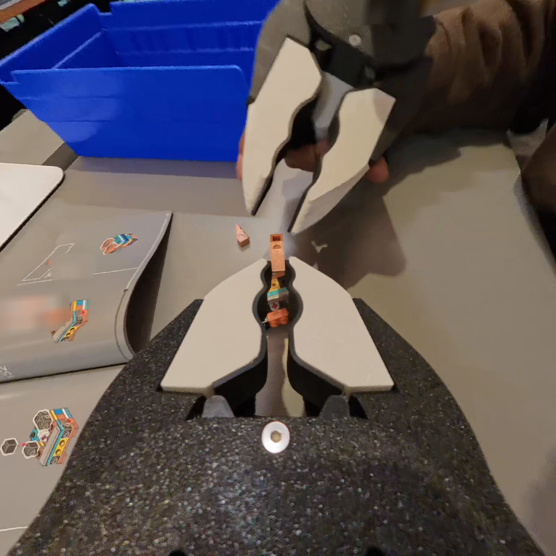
<question>If you measured from the camera, how much farther would point 24,33 be than point 135,215?</question>
<answer>Roughly 98.8 centimetres</answer>
<question>Of point 43,13 and point 501,296, which is a longer way from the camera?</question>
<answer>Point 43,13</answer>
<question>Guess how far point 84,354 is from the lens.</question>
<answer>Roughly 17.1 centimetres</answer>
<question>Ranking point 189,169 and point 505,233 by distance from the camera, which comes out farther?</question>
<answer>Point 189,169</answer>
<question>What's the straight distance from point 189,169 over to point 43,13?</question>
<answer>Roughly 204.0 centimetres</answer>
